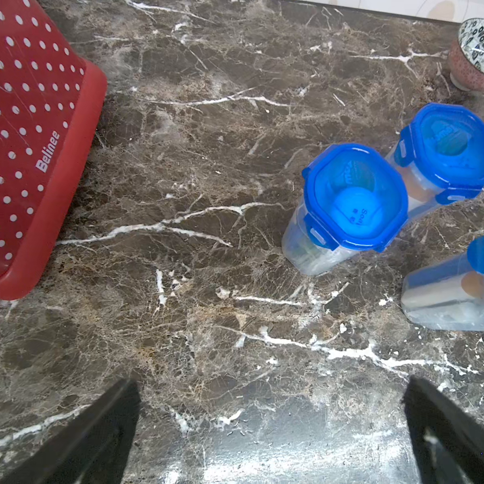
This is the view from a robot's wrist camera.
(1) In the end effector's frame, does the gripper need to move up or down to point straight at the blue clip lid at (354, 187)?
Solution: Up.
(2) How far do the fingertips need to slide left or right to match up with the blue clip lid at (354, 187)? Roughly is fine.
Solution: 7 cm to the right.
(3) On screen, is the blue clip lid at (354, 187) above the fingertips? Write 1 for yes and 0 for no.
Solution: 1.
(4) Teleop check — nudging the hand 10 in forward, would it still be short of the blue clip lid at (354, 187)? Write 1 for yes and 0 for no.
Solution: 0
